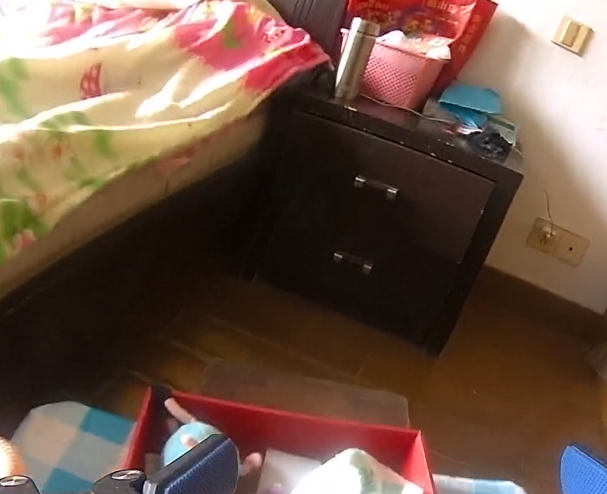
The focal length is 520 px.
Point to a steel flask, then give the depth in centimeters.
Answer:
(354, 57), 109.8 centimeters

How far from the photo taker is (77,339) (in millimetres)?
737

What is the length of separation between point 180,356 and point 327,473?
25.67 inches

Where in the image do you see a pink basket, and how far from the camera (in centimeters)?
(401, 71), 115.6 centimeters

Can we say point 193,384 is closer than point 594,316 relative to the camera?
Yes

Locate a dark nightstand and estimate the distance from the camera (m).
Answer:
(391, 211), 1.093 m

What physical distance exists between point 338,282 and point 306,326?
12.7 cm

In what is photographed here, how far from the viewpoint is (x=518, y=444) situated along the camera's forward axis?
0.976 m

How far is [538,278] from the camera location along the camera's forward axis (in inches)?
55.75

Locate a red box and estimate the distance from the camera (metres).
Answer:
[293,423], 0.494 metres

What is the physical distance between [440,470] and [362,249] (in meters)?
0.506

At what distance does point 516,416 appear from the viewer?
105.5 centimetres

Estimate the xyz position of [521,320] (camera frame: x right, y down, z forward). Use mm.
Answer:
(639, 209, 1429)

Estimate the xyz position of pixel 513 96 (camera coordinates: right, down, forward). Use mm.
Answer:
(539, -418, 1278)

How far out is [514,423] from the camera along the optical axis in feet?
3.390

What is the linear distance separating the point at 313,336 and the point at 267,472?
69.7cm

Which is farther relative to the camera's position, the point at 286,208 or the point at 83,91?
the point at 286,208

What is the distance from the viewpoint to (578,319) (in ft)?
4.566

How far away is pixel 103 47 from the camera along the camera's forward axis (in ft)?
2.894

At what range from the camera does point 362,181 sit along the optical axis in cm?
108.3

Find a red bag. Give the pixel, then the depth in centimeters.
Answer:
(419, 5), 122.6 centimeters

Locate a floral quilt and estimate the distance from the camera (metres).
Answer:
(21, 85), 0.747 metres

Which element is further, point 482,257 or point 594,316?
point 594,316
